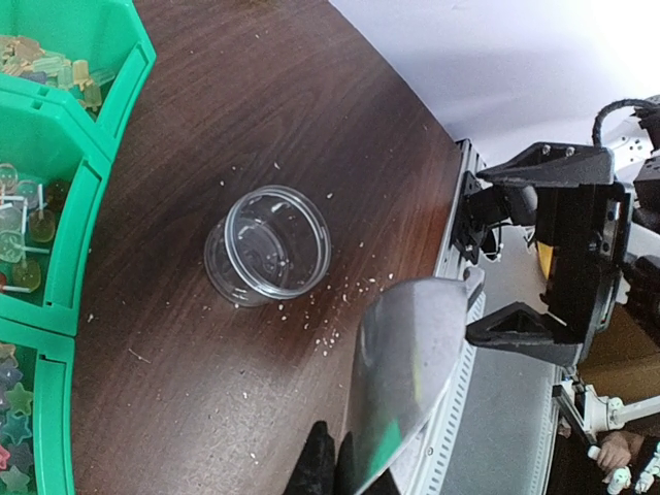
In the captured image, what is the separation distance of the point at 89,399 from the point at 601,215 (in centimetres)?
34.9

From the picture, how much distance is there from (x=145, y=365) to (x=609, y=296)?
316mm

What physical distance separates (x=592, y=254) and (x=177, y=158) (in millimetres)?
322

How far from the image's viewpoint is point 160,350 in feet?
0.730

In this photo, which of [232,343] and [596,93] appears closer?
[232,343]

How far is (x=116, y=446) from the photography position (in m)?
0.180

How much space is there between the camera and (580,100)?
541mm

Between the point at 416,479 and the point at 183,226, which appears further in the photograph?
the point at 416,479

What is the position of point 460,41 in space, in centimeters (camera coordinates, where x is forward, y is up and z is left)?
(54.1, 40.7, -22.9)

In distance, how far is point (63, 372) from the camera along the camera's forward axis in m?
0.150

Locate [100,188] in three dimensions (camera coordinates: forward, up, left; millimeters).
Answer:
(192, 47, 159)

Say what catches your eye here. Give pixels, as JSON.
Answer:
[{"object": "clear empty jar", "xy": [268, 245]}]

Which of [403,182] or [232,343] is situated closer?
[232,343]

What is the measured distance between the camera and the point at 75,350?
18.2 centimetres

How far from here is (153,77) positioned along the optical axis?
0.269 meters

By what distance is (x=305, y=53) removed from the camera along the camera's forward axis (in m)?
0.424

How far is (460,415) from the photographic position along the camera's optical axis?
416 millimetres
